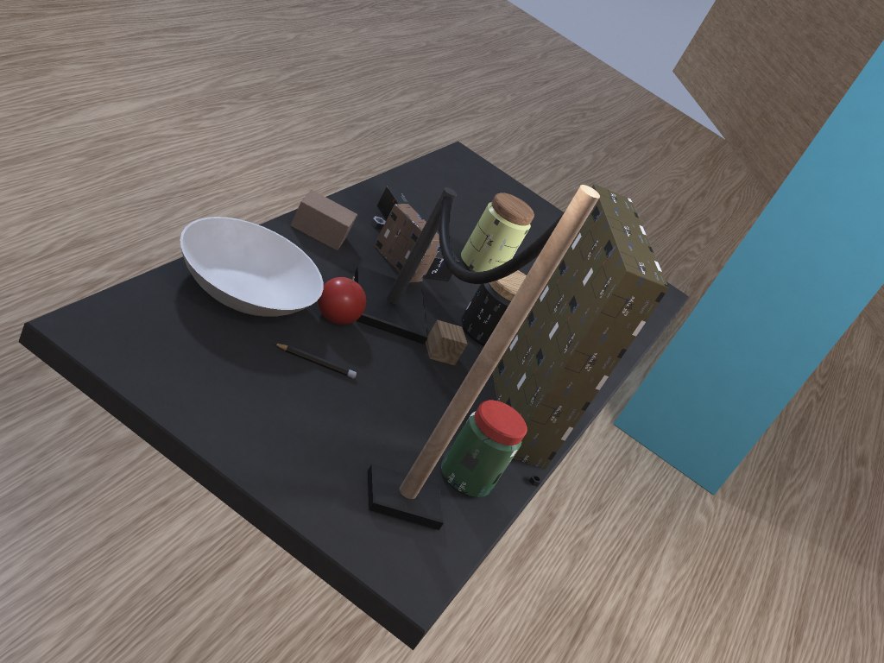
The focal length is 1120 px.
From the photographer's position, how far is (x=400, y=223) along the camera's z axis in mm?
1605

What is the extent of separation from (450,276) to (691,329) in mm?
1279

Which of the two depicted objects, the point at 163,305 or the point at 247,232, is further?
the point at 247,232

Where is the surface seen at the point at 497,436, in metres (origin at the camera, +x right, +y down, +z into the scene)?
(0.061, 0.115, 1.227)

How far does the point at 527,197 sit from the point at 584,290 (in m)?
0.768

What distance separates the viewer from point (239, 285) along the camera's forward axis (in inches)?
55.09

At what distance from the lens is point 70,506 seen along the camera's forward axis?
191.6 cm

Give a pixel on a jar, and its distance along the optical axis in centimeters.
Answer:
[483, 448], 123.5 centimeters

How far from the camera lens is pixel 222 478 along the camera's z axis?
1.126 meters

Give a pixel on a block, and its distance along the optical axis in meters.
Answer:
(445, 343), 1.461 meters

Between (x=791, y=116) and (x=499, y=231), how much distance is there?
4.049m

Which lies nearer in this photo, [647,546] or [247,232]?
[247,232]

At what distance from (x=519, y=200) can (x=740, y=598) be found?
1327 mm

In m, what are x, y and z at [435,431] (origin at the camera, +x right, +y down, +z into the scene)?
(-0.007, 0.103, 1.161)

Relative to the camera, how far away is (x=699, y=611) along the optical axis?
97.74 inches

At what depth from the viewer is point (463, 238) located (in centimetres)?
180.3

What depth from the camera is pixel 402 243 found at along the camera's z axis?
5.273 feet

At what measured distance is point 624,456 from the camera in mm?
2858

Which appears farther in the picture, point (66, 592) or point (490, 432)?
point (66, 592)
